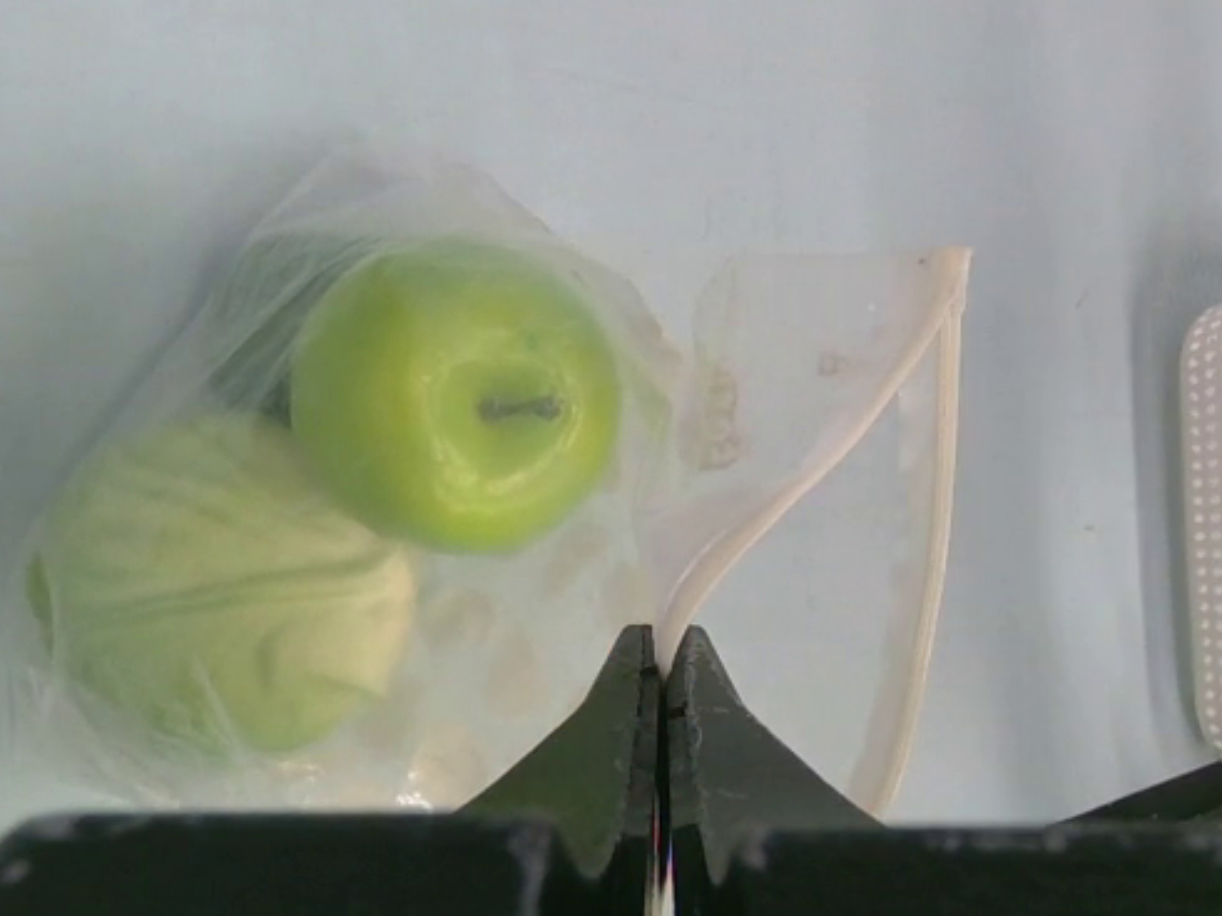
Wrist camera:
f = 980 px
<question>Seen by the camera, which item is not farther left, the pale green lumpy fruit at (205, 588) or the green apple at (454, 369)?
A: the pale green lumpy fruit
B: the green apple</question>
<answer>B</answer>
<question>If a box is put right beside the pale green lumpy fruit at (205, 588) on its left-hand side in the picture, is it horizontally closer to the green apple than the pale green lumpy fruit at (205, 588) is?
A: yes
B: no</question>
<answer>B</answer>
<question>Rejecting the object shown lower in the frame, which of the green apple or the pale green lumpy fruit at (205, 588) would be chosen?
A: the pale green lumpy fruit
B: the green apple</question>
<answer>B</answer>
